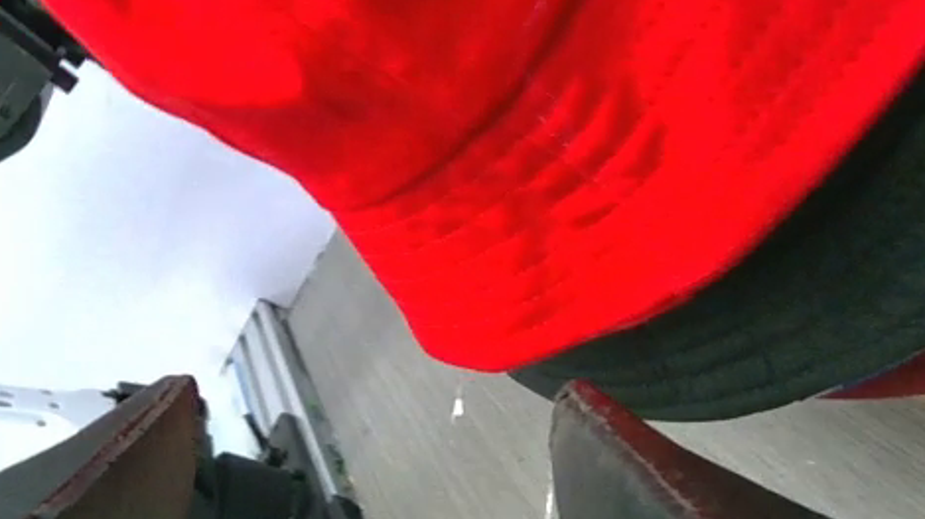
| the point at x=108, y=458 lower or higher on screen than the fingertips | lower |
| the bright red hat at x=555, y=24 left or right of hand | right |
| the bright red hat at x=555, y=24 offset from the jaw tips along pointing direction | 37 millimetres |
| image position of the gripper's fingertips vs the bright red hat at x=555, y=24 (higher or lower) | lower |
